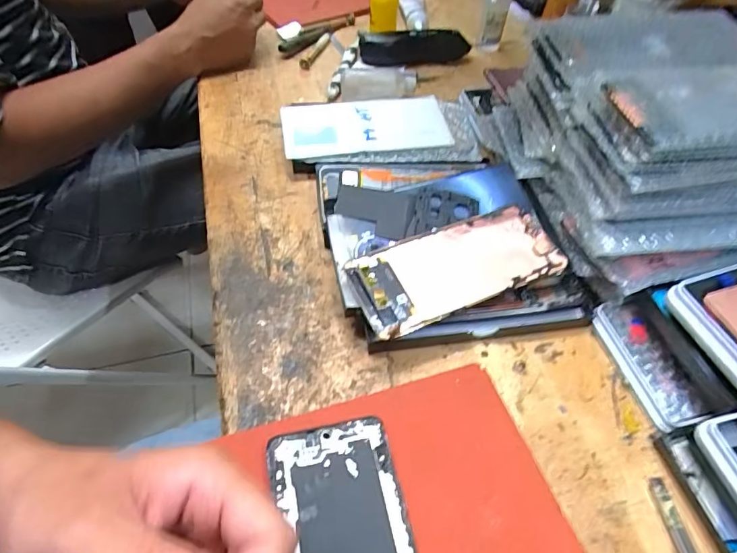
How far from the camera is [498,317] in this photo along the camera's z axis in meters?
0.348

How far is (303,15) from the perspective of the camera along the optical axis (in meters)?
0.700

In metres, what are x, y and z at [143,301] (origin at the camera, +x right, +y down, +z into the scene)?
(-0.553, 0.061, 1.162)

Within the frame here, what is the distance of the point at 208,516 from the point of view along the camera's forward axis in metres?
0.185

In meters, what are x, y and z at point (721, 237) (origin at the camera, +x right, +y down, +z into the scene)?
(0.243, -0.027, 0.324)

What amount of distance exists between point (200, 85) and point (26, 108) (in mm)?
171

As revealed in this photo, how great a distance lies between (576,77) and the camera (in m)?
0.332

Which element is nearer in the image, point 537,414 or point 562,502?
point 562,502

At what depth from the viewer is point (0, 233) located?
582mm

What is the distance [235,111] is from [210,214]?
0.153 meters

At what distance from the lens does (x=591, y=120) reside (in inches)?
12.61

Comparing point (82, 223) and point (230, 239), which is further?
point (82, 223)

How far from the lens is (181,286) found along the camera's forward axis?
3.955ft

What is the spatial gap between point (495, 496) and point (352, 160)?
0.992ft

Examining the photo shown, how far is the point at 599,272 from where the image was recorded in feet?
1.106

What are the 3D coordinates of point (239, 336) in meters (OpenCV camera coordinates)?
(-0.094, 0.044, 0.343)

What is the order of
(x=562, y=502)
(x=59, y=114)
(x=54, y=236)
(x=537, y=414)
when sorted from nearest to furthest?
(x=562, y=502) < (x=537, y=414) < (x=59, y=114) < (x=54, y=236)

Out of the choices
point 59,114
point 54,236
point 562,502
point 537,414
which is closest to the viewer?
point 562,502

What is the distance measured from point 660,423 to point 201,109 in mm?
510

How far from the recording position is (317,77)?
559mm

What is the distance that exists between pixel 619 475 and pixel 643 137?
0.683 feet

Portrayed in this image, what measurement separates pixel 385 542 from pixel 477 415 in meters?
0.099

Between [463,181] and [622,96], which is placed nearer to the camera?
[622,96]
